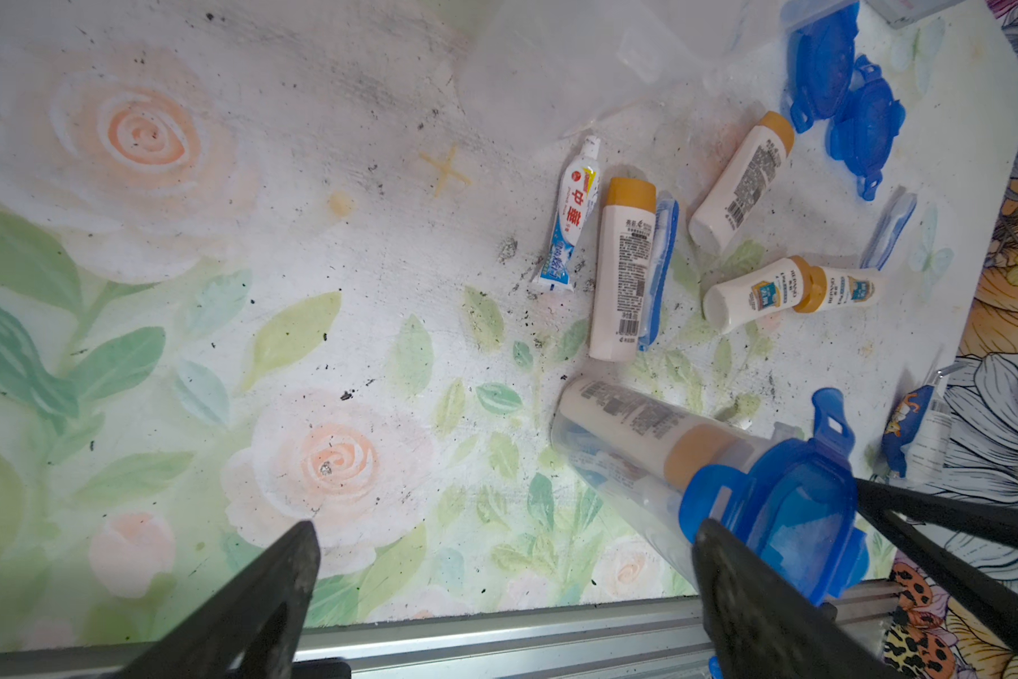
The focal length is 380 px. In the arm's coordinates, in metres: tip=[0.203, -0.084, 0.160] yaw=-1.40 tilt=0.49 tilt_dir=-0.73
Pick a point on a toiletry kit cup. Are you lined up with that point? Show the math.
Toiletry kit cup: at (621, 446)
Spot straight below the gripper: (414, 375)
Gap right in the image ≈ 0.101 m
Gap up in the image ≈ -0.032 m
Image right, in the arm's axes = (cos(yaw), sin(yaw)) = (cos(-1.40), sin(-1.40)) = (0.170, -0.985)
Image up, in the arm's axes = (-sin(yaw), cos(yaw)) = (0.985, 0.170)
Move = gap right · image right + gap up · image up = 0.101 · (0.170, -0.985) + (-0.032) · (0.985, 0.170) = (-0.014, -0.105) m
Target = tip + move = (0.203, -0.084) + (-0.014, -0.105) = (0.189, -0.189) m
Distance to move = √((-0.014)² + (-0.105)²) = 0.106 m
Lined up (within 0.02 m)? 0.106 ≥ 0.02, so no
